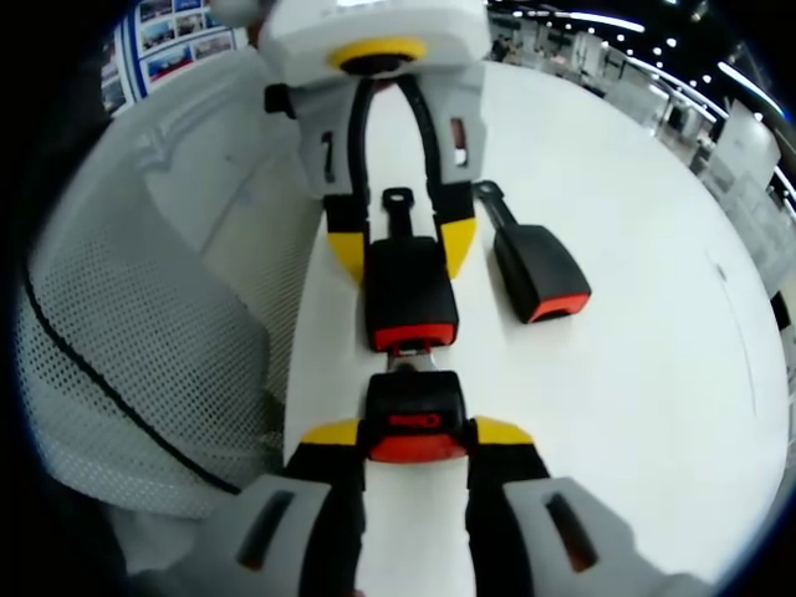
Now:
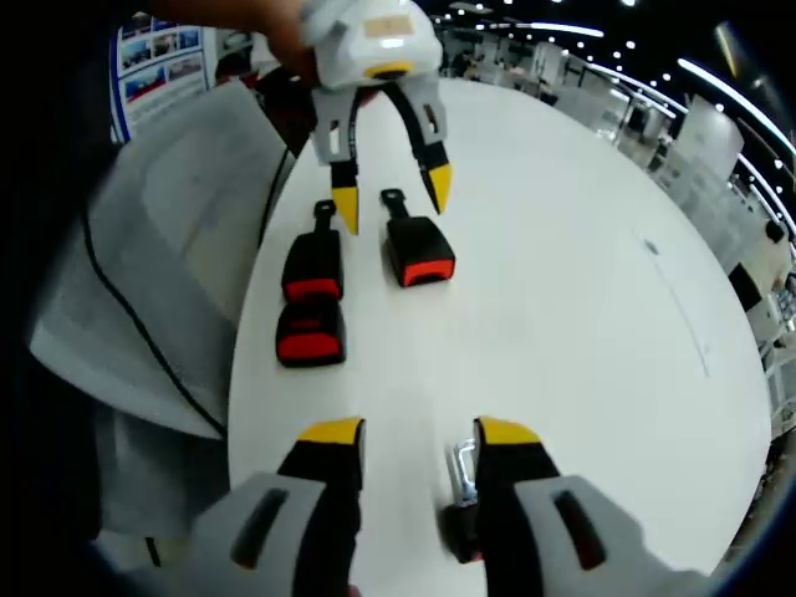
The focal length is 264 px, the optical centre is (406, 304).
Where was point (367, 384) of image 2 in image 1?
hidden
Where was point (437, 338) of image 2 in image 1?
[562, 396]
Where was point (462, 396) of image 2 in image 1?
[581, 464]
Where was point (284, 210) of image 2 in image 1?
hidden
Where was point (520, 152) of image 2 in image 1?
[598, 151]
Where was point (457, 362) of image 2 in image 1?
[580, 425]
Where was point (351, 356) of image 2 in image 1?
hidden
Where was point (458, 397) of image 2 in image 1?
[578, 466]
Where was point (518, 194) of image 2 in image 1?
[612, 203]
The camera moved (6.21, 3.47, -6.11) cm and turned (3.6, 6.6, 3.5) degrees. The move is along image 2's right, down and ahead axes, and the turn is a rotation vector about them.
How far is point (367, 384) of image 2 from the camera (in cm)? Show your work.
Same point in image 1: hidden, so can't triangulate
Estimated depth ≈ 18.5 cm
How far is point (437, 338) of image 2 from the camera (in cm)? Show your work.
Same point in image 1: (562, 396)
Lens distortion: too large to triangulate
Estimated depth ≈ 20.8 cm
